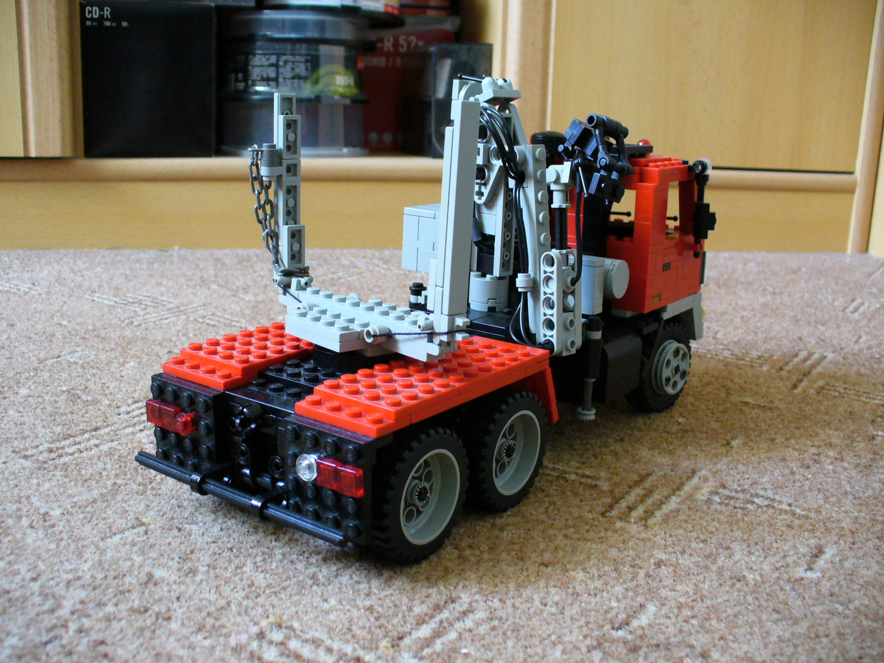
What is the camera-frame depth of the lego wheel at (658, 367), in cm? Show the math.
Edges: (682, 327), (640, 411)
Real span across the view ~ 4.5 cm
Apparent span = sqrt((682 - 640)**2 + (411 - 327)**2) = 94 px
Focal length ~ 940 px
Depth = focal length * real span / apparent span = 940 * 4.5 / 94 = 45.0 cm
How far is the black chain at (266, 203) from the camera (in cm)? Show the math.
Edges: (256, 144), (276, 274)
Real span across the view ~ 5.0 cm
Apparent span = sqrt((276 - 256)**2 + (274 - 144)**2) = 132 px
Depth = focal length * real span / apparent span = 940 * 5.0 / 132 = 35.6 cm
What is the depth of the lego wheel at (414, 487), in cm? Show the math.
Edges: (423, 428), (422, 559)
Real span across the view ~ 4.1 cm
Apparent span = sqrt((423 - 422)**2 + (559 - 428)**2) = 131 px
Depth = focal length * real span / apparent span = 940 * 4.1 / 131 = 29.4 cm
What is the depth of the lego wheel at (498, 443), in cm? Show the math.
Edges: (502, 389), (502, 511)
Real span across the view ~ 4.4 cm
Apparent span = 511 - 389 = 122 px
Depth = focal length * real span / apparent span = 940 * 4.4 / 122 = 33.9 cm
